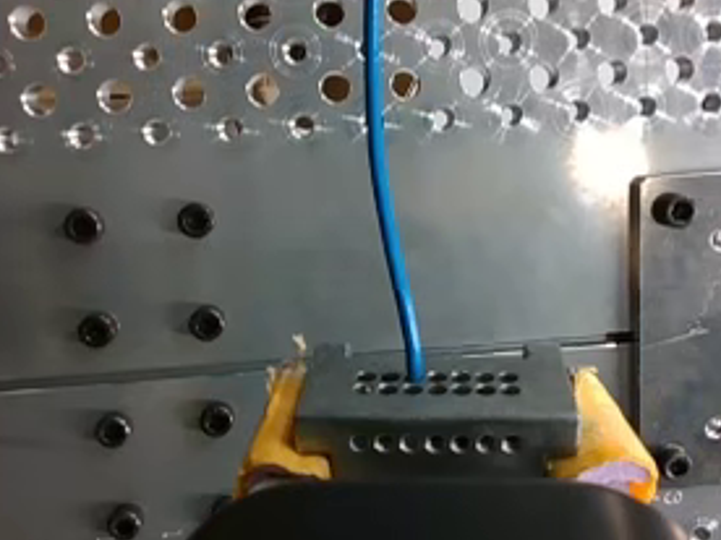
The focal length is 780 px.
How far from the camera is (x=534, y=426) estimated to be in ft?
0.354

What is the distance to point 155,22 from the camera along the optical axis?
8.67 inches

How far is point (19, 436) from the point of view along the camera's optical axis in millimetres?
240

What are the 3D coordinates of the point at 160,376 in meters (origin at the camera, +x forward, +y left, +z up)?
(0.238, 0.059, -0.032)

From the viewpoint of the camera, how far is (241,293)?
23.4 centimetres

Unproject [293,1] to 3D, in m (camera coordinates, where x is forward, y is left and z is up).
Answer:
(0.220, 0.018, 0.074)

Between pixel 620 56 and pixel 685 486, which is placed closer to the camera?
pixel 620 56

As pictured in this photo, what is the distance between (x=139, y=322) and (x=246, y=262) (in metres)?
0.036

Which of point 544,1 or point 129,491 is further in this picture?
point 129,491

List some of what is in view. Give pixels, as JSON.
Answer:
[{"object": "blue cable", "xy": [382, 178]}, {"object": "grey connector", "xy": [429, 408]}]

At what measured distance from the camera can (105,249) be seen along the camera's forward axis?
23.1 cm

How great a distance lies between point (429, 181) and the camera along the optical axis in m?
0.230

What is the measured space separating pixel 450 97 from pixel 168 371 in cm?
11.5

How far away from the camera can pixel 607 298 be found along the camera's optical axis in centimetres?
23.8

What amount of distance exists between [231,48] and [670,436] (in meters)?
0.176

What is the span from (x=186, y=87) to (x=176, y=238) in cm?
4.2

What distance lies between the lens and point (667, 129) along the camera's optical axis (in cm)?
22.9
